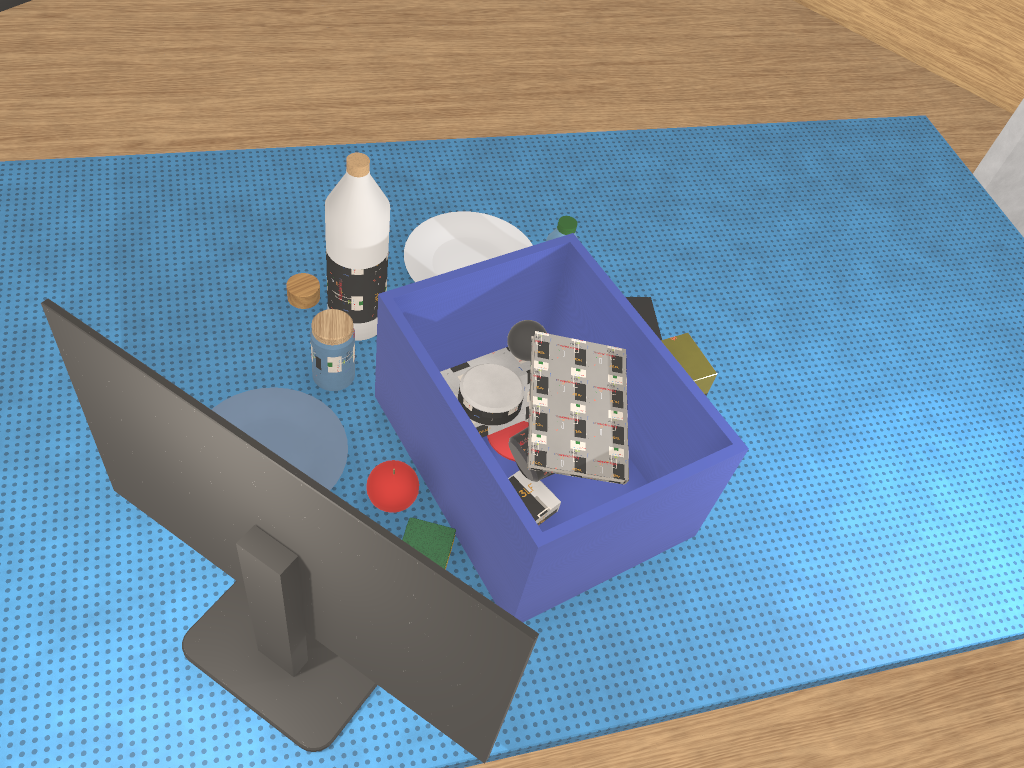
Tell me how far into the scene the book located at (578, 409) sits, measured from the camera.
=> 114.6 centimeters
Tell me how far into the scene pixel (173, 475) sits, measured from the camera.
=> 94.3 centimeters
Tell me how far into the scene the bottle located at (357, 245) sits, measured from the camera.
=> 125.4 centimeters
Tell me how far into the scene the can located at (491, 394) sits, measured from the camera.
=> 118.8 centimeters
